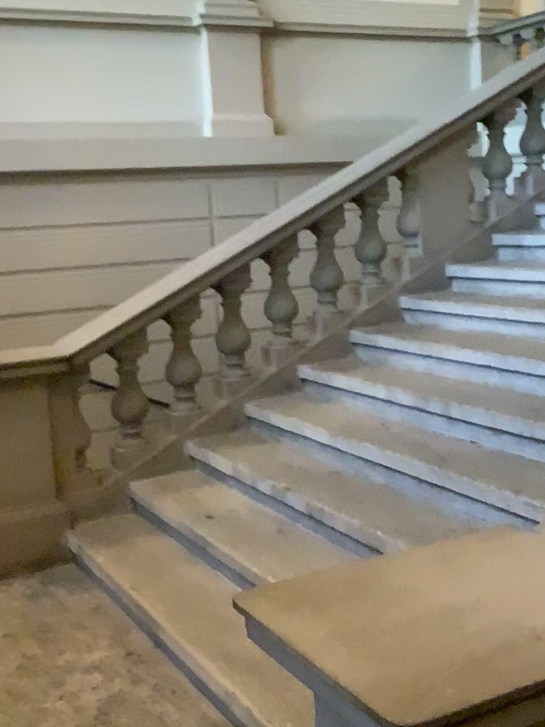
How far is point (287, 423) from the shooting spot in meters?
4.71

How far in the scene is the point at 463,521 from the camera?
11.4 feet

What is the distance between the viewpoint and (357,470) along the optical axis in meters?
4.07

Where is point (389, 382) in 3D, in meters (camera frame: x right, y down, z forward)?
(0.54, 0.09, 4.53)

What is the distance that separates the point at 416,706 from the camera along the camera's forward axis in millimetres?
1242

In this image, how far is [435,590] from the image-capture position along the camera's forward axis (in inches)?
61.0

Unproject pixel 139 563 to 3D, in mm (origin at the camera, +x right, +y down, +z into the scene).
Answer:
(-546, 819, 4126)

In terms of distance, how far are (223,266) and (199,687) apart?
7.33ft

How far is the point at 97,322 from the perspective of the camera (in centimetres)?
472

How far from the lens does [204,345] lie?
498 cm

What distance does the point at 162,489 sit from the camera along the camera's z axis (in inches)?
188

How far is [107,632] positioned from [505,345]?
2070 millimetres

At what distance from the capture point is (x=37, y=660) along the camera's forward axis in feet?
11.9

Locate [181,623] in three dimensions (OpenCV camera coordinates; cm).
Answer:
(-32, 92, 355)
